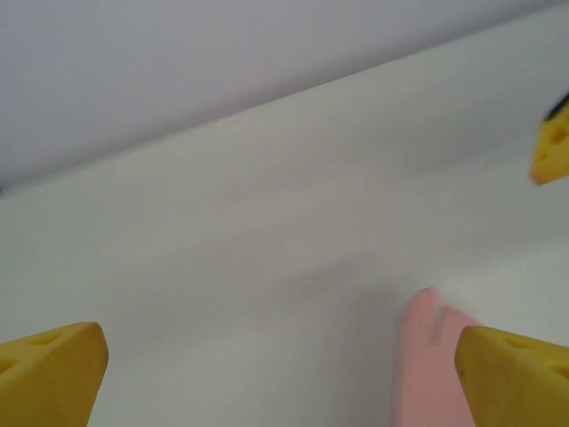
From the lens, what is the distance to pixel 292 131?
0.520m

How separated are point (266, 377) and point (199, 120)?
42.4 centimetres

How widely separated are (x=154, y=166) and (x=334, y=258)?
310 mm

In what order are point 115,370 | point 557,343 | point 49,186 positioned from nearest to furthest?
point 557,343
point 115,370
point 49,186

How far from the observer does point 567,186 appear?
1.309ft

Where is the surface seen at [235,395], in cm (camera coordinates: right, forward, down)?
(-4.5, 33.8, 17.7)

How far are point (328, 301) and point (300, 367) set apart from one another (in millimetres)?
73

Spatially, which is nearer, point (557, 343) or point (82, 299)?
point (557, 343)

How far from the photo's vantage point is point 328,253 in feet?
1.324

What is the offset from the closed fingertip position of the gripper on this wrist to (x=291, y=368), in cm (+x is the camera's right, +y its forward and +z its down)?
(0.8, 24.9, 11.8)

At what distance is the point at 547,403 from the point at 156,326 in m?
0.388

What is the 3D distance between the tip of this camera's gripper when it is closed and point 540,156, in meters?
0.221

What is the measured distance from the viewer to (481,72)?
0.523 metres

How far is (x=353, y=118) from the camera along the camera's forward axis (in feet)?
1.686

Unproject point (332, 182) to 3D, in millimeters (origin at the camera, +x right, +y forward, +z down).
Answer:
(66, 457, -40)

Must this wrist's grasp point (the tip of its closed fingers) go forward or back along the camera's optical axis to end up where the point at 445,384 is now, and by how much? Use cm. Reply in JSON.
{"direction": "forward", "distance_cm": 21.0}

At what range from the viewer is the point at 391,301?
362 mm

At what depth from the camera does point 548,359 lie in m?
0.072

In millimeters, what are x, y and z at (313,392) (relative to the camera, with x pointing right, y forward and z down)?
(30, 327, 169)

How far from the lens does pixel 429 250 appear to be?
0.385m

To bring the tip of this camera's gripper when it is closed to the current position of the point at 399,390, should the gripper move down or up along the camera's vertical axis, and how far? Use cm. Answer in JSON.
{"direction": "down", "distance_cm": 12.4}

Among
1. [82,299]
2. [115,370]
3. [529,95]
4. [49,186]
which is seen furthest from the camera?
[49,186]

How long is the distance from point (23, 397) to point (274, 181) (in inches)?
16.48

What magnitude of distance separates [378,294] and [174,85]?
0.425 metres

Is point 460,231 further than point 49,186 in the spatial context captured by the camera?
No

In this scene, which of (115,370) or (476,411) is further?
(115,370)

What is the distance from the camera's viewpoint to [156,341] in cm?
38.1
